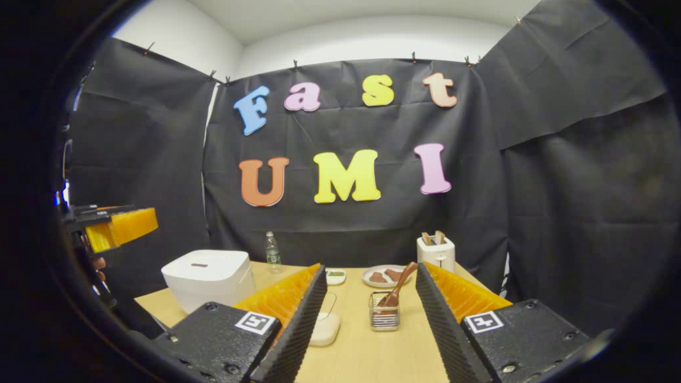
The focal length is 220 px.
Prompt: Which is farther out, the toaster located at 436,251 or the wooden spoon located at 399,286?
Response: the toaster

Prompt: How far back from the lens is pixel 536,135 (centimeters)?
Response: 61.2 cm

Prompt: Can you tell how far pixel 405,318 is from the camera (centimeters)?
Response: 47.1 cm

